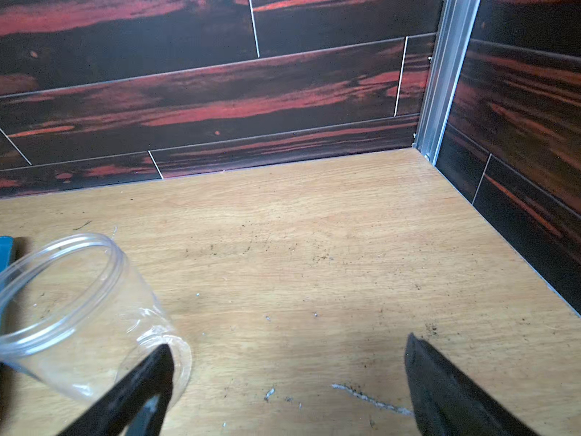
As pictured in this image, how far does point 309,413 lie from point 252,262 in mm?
143

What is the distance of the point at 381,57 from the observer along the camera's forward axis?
1.289 ft

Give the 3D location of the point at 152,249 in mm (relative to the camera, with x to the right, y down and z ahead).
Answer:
(-175, 37, 307)

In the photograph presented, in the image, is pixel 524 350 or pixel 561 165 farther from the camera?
pixel 561 165

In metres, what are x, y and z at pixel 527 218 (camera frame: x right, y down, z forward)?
(0.280, 0.000, 0.293)

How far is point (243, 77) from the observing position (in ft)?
1.287

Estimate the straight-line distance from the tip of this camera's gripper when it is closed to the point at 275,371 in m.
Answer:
0.113

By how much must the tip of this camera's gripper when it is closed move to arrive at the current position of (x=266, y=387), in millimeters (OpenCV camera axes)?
(-17, 68, 87)

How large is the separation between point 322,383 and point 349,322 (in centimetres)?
5.1

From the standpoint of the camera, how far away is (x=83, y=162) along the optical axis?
45.2 cm

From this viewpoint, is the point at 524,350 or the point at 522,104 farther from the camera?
the point at 522,104

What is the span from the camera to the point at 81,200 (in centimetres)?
41.6

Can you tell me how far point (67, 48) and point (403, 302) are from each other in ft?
1.776

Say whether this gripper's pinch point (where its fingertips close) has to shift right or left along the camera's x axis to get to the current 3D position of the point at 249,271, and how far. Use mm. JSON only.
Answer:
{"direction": "left", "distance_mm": 44}

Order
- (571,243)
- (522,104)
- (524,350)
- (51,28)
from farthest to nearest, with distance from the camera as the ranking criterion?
(51,28) > (522,104) > (571,243) > (524,350)

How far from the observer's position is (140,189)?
1.384 ft

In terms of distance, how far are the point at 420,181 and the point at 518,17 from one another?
19.1cm

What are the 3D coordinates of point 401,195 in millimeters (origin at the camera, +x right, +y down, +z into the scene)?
(152, -29, 339)

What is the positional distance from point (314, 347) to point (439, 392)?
0.422 feet

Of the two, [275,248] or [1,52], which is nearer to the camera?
[275,248]

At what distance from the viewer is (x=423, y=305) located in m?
0.220

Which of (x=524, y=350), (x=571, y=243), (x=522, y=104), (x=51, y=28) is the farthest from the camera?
(x=51, y=28)

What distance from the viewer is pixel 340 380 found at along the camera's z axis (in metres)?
0.181

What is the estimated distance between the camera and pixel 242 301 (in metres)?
0.238

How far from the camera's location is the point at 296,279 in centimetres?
25.1

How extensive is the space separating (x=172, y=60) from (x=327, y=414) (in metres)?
0.456

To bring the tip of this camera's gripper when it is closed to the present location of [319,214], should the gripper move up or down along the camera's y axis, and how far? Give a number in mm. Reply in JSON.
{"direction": "up", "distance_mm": 54}
